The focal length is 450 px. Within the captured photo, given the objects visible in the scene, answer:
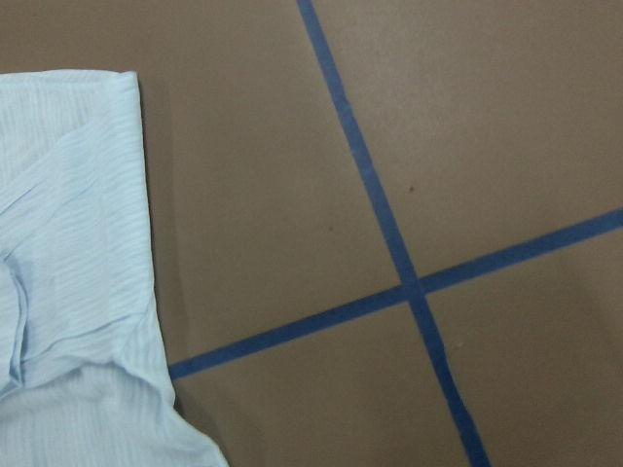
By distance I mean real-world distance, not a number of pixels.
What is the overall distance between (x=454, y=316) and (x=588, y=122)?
0.441 ft

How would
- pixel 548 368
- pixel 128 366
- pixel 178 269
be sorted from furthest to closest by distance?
pixel 178 269
pixel 128 366
pixel 548 368

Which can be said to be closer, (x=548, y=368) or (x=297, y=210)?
(x=548, y=368)

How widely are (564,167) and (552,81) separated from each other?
5.4cm

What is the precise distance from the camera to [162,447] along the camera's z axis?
0.271 m

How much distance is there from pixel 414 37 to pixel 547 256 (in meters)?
0.160

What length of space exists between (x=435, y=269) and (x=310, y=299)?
0.076m

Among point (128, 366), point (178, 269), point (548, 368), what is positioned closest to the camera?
point (548, 368)

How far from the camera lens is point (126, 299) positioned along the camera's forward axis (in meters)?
0.285

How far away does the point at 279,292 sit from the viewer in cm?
27.7

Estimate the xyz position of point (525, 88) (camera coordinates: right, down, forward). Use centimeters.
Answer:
(12.6, -8.6, 26.7)

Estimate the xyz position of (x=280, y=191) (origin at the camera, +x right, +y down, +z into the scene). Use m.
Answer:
(-0.021, -0.026, 0.291)

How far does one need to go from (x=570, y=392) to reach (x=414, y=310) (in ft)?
0.286

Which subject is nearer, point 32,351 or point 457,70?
point 457,70

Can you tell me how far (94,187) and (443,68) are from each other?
0.247 meters

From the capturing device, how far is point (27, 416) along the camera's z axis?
0.295 m

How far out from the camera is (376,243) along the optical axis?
0.884 feet

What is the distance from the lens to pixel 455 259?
25.6 cm

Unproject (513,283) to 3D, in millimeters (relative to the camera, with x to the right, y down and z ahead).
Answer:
(110, 28, 247)

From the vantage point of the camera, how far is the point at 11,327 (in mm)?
310

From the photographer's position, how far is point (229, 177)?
302mm

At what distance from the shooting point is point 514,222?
0.830 feet

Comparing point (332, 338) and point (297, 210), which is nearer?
point (332, 338)
